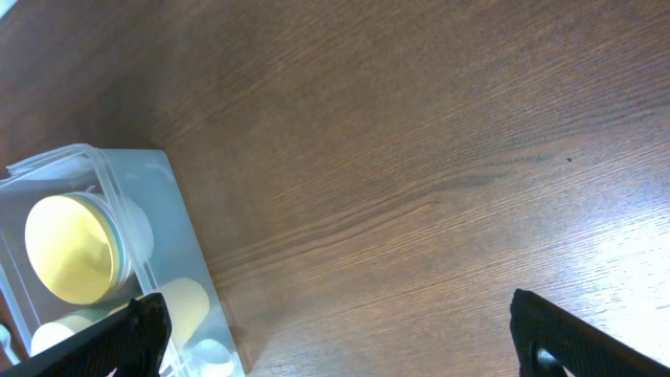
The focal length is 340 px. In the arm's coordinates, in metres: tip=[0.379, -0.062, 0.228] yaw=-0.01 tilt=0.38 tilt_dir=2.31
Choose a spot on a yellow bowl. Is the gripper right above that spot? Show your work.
Yellow bowl: at (70, 241)
Where the gripper would land: (399, 188)
Error right in the picture ≈ -0.335 m
Error up in the picture ≈ -0.063 m
Picture right, in the arm's axes = (cos(yaw), sin(yaw)) = (cos(-0.01), sin(-0.01)) = (1.000, -0.010)
Picture up, in the arm's axes = (-sin(yaw), cos(yaw)) = (0.010, 1.000)
Move = error right × picture right + error up × picture up = -0.335 × (1.000, -0.010) + (-0.063) × (0.010, 1.000) = (-0.336, -0.060) m
Goal = tip + move = (0.379, -0.062) + (-0.336, -0.060) = (0.043, -0.122) m
Length of the move = √((-0.336)² + (-0.060)²) = 0.341 m
Lined up (within 0.02 m)? 0.341 ≥ 0.02, so no
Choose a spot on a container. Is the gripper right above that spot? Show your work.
Container: at (121, 177)
Where the gripper would land: (399, 188)
Error right in the picture ≈ -0.243 m
Error up in the picture ≈ 0.010 m
Picture right, in the arm's axes = (cos(yaw), sin(yaw)) = (cos(-0.01), sin(-0.01)) = (1.000, -0.010)
Picture up, in the arm's axes = (-sin(yaw), cos(yaw)) = (0.010, 1.000)
Move = error right × picture right + error up × picture up = -0.243 × (1.000, -0.010) + 0.010 × (0.010, 1.000) = (-0.243, 0.012) m
Goal = tip + move = (0.379, -0.062) + (-0.243, 0.012) = (0.136, -0.050) m
Length of the move = √((-0.243)² + 0.012²) = 0.243 m
Lined up (within 0.02 m)? 0.243 ≥ 0.02, so no
